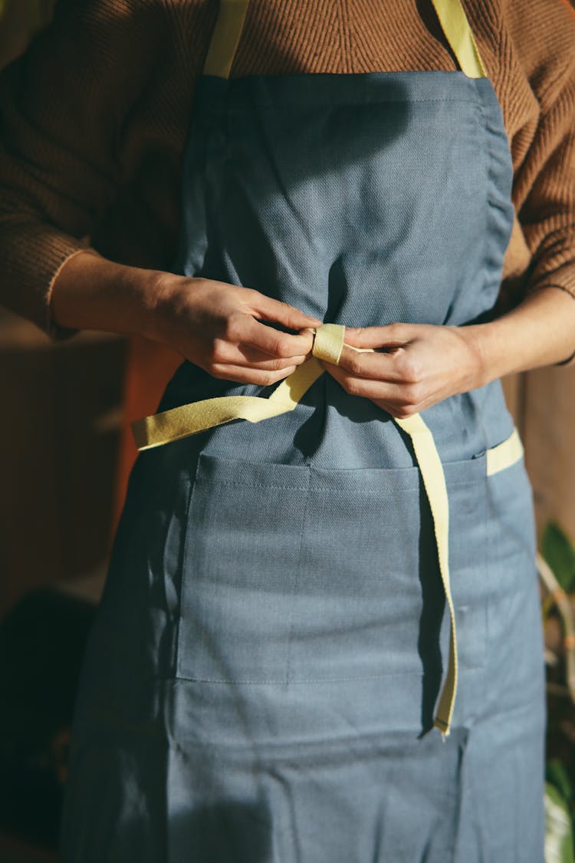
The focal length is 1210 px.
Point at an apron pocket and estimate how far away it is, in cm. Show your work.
Pixel: (324, 572)
Endpoints: (182, 580), (482, 564)
Size in the image = √((482 − 182)² + (580 − 564)²) = 300 px
Real size ≈ 26.0 cm
Distance = focal length × real size / size in the image = 1210 × 26.0 / 300 = 104.9 cm
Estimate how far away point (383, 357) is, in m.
1.008
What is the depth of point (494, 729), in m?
1.116
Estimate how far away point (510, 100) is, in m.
1.080
